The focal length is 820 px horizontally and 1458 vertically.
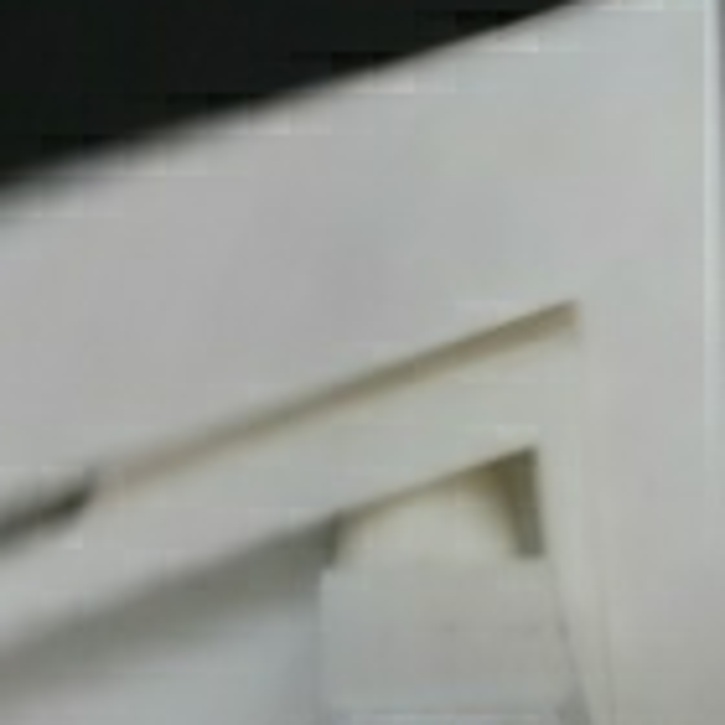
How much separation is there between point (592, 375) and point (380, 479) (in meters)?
0.030

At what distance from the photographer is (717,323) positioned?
0.343 ft

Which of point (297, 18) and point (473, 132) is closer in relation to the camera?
point (473, 132)

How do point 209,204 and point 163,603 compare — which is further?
point 163,603

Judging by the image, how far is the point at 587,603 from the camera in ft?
0.364

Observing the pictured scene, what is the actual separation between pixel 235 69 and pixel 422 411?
47 mm

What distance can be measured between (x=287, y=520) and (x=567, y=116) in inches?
1.89

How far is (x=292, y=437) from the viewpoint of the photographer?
0.111 m

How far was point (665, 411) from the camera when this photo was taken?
107 millimetres

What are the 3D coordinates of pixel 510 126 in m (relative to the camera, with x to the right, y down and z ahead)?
(0.019, -0.017, 0.103)

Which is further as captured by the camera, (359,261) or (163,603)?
(163,603)

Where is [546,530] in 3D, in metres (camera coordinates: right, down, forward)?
(0.025, 0.013, 0.110)

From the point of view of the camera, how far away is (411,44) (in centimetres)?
13.0

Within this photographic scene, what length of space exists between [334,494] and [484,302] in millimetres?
25

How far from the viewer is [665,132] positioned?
102mm

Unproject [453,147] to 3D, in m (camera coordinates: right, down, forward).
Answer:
(0.012, -0.015, 0.104)

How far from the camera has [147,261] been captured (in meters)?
0.108

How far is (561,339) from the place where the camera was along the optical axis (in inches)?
4.19

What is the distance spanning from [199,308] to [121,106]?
0.116ft

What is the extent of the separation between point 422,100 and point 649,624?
5.1cm

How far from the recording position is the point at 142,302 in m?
0.109
